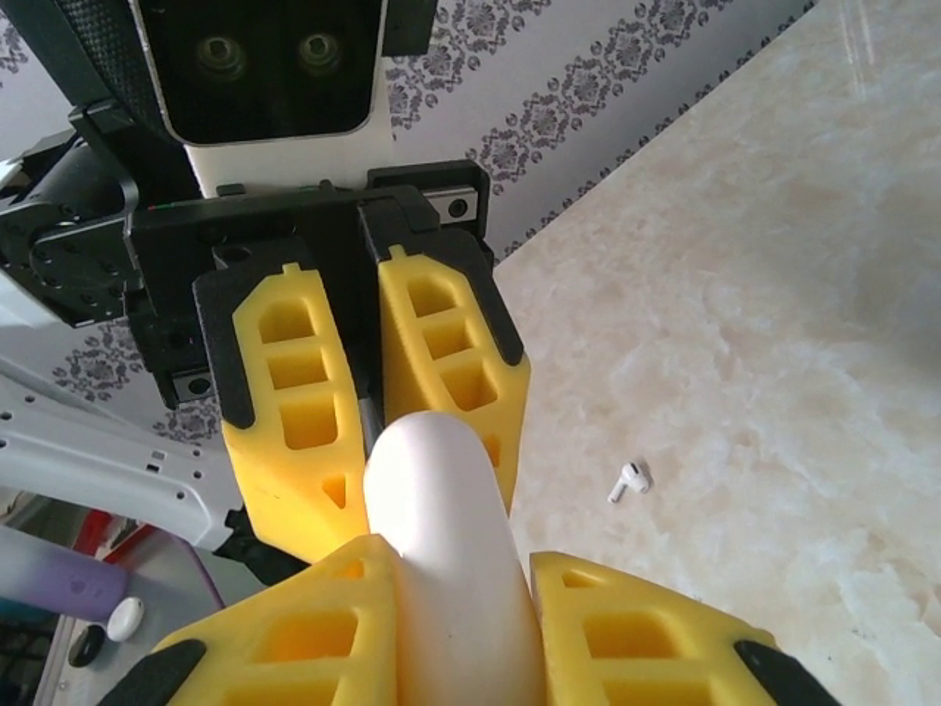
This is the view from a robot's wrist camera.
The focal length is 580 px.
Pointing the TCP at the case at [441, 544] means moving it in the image up.
